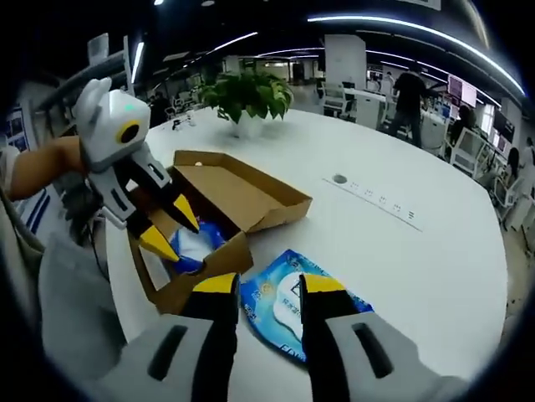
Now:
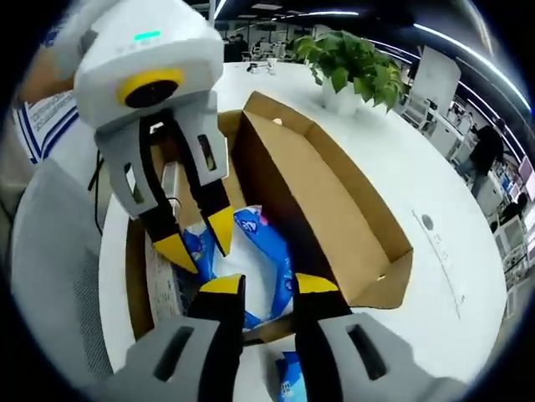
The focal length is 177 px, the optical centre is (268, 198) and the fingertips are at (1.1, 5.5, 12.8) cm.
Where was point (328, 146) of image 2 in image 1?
[236, 166]
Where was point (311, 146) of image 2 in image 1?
[226, 170]
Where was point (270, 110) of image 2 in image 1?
[191, 159]
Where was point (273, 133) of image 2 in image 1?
[197, 173]
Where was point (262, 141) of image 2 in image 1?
[188, 180]
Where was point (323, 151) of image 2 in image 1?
[235, 170]
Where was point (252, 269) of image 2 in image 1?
[204, 248]
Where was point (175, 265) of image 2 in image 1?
[162, 256]
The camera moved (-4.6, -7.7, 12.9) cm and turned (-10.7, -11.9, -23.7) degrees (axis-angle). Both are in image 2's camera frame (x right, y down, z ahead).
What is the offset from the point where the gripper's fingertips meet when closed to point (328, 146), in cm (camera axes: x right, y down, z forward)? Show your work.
In image 1: (236, 166)
Lens distortion: too large to triangulate
Estimated depth: about 30.6 cm
Right of the camera: about 11.2 cm
Down from the camera: about -9.5 cm
Offset = (right, down, depth) - fingertips = (11.2, -9.5, 30.6) - (1.1, 5.5, 12.8) = (10.1, -15.0, 17.8) cm
Would closing now pinch that exact spot? no
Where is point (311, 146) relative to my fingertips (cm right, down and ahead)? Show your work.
In image 1: (226, 170)
Lens distortion: too large to triangulate
Estimated depth: about 32.6 cm
Right of the camera: about 8.4 cm
Down from the camera: about -10.1 cm
Offset = (right, down, depth) - fingertips = (8.4, -10.1, 32.6) - (1.1, 5.5, 12.8) = (7.3, -15.6, 19.8) cm
Would closing now pinch that exact spot? no
